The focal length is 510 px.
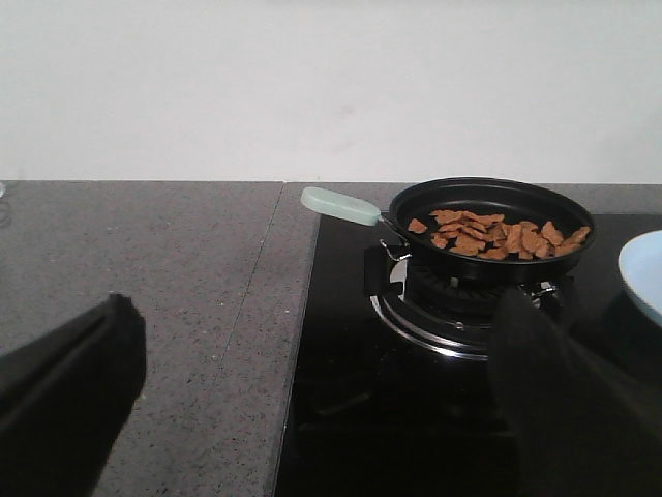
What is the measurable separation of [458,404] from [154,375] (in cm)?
23.1

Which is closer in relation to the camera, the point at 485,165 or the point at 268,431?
the point at 268,431

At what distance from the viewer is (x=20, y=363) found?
0.072 metres

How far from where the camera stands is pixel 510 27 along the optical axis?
60.9cm

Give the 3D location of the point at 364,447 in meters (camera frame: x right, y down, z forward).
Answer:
(0.021, 0.144, 0.331)

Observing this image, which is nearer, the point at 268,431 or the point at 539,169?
the point at 268,431

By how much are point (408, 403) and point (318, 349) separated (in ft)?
0.286

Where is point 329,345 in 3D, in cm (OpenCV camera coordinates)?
(-0.2, 9.9, 41.9)

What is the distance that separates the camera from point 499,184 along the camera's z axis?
49.6 cm

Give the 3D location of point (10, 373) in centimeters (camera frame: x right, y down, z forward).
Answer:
(-4.4, 2.0, 7.0)

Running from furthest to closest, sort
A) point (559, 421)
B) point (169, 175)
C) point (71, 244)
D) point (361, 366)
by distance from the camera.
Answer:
point (169, 175) → point (71, 244) → point (361, 366) → point (559, 421)

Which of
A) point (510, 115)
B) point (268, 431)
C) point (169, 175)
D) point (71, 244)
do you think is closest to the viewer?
point (268, 431)

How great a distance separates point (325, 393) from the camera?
37.3 centimetres

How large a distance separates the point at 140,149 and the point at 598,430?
72.0 centimetres

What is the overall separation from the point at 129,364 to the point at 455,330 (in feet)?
1.146

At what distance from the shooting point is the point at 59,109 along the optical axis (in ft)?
2.253

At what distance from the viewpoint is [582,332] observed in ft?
1.411

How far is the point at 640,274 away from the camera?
0.478 m

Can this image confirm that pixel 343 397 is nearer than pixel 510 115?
Yes

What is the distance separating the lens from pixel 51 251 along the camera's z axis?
1.861 feet

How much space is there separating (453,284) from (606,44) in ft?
1.318

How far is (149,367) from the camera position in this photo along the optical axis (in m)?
0.391

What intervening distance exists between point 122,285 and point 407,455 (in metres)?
0.324
